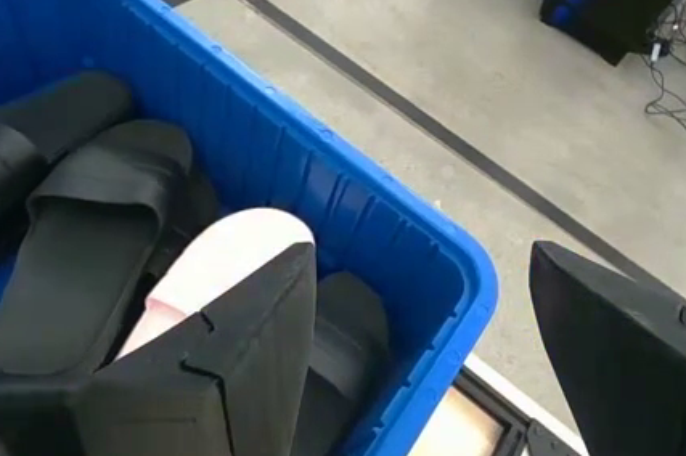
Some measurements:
Query: Printed on a clear overhead transparency and flipped over, which side of the pink slide @ [254, 233] would the black slide @ [108, 199] show up on, left or right?
Result: Right
Query: If the pink slide @ [254, 233] slid steadily rightward across the picture while the black slide @ [108, 199] stayed put, would their side-to-side gap shrink at first?
Result: No
